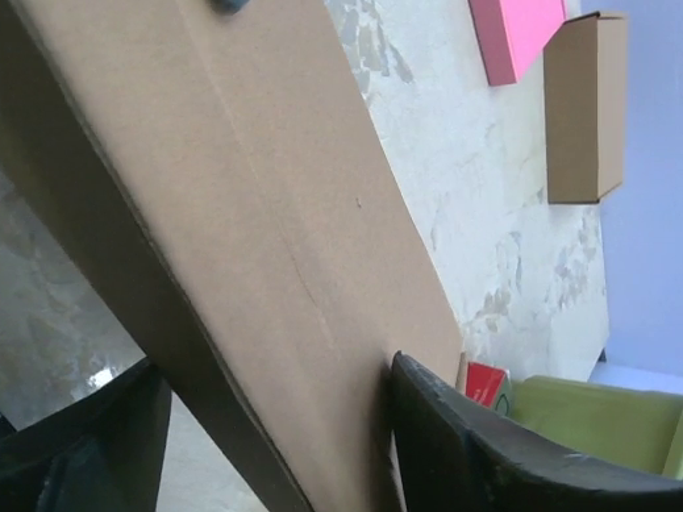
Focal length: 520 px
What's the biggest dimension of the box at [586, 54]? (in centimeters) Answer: 18.0
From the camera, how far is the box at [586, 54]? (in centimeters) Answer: 49.9
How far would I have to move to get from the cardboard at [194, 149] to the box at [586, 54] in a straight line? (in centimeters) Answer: 55.2
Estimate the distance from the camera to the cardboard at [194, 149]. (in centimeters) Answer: 9.6
